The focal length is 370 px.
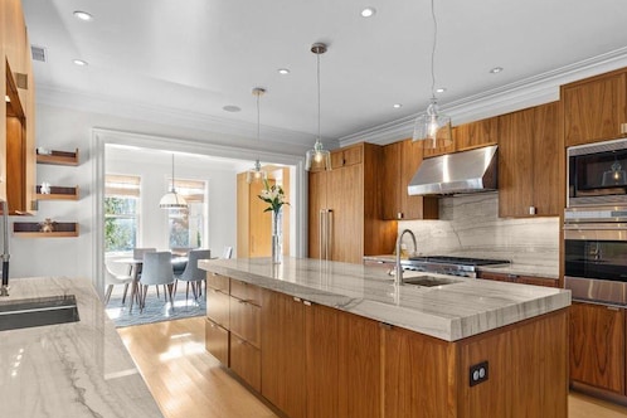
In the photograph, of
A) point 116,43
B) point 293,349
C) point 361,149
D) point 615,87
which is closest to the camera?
point 293,349

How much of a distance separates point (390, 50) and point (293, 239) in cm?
348

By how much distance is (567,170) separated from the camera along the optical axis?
9.43ft

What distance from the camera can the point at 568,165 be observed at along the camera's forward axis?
2868mm

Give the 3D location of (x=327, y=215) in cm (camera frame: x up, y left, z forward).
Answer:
(-11, -22, 547)

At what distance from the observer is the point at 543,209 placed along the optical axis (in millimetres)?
3259

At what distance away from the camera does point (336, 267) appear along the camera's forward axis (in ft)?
9.44

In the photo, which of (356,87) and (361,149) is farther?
(361,149)

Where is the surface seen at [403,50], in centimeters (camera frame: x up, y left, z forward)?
(128, -74, 308)

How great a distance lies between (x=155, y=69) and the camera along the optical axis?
11.7 ft

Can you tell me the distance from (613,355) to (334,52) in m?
3.10

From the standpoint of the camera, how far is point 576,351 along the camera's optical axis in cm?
268

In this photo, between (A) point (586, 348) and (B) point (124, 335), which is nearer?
(A) point (586, 348)

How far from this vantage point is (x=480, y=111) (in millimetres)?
4192

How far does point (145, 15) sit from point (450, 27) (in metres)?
2.11

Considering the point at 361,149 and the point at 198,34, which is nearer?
the point at 198,34

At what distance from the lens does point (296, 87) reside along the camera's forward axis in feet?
12.9

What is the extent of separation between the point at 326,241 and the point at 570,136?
3.34 m

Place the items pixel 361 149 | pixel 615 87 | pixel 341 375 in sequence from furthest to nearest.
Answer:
pixel 361 149, pixel 615 87, pixel 341 375

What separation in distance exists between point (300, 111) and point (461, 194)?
7.19 ft

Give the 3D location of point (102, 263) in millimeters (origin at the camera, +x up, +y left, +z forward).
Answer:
(-631, 2379, 4326)

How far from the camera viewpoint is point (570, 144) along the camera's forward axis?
2.86 metres

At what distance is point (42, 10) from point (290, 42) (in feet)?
5.42
